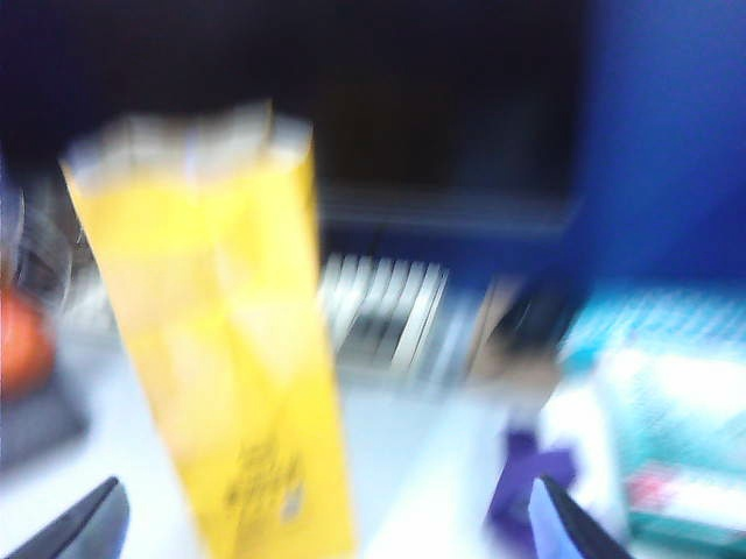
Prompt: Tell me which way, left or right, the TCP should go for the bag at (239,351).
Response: Going by the photo, left.

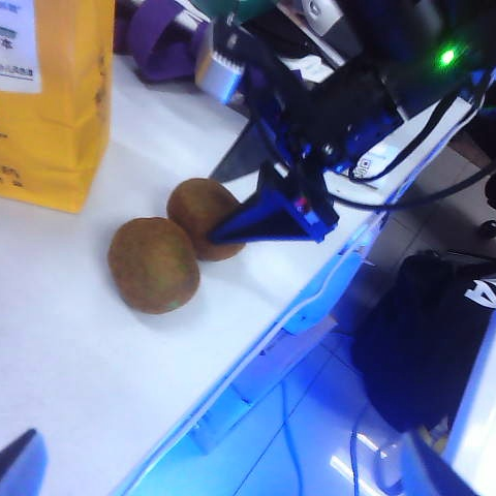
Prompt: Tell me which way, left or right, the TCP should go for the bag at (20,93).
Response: Going by the photo, left.

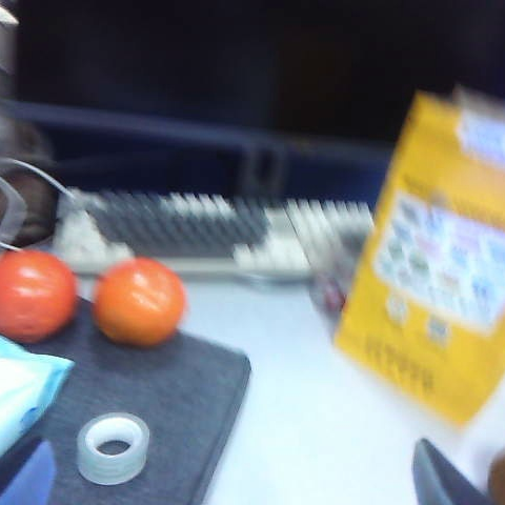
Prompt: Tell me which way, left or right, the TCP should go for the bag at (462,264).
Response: Going by the photo, right.

